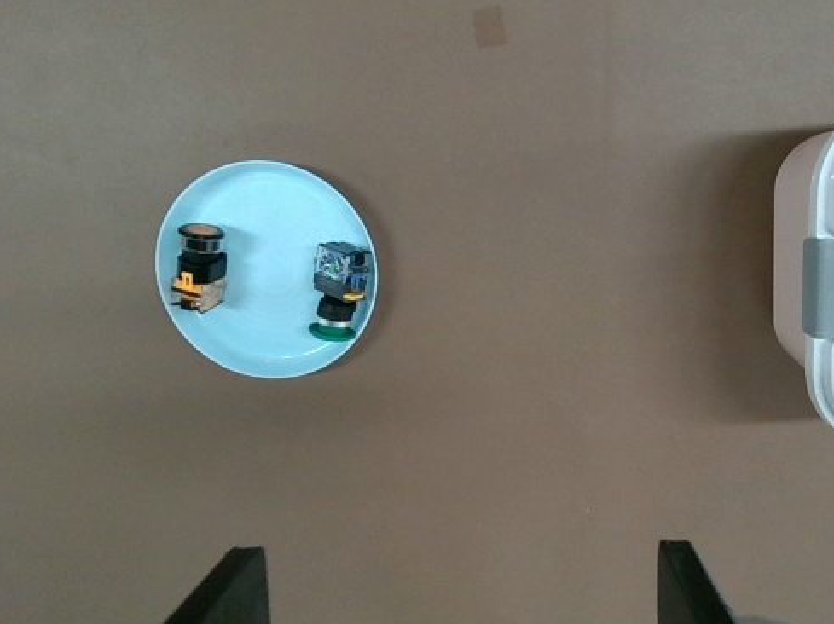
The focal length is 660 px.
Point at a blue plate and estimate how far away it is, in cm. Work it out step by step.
Pixel: (277, 212)
Edge pixels: (266, 161), (266, 377)
Apparent size = 377 - 161 = 216 px
Real size ~ 18.6 cm
Depth = focal length * real size / apparent size = 660 * 18.6 / 216 = 56.8 cm
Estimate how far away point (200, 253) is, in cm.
52.8
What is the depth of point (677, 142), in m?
0.550
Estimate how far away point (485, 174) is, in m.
0.555
